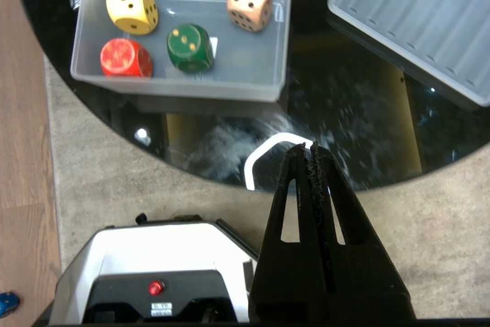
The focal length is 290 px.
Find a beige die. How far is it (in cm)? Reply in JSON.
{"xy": [249, 22], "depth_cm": 42.0}
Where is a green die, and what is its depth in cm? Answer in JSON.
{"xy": [189, 47], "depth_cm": 40.2}
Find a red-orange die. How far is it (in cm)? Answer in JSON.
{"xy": [124, 57], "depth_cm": 39.6}
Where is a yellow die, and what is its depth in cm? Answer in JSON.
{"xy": [132, 12], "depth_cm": 41.0}
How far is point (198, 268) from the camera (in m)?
0.572
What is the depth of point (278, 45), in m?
0.432
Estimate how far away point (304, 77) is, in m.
0.418
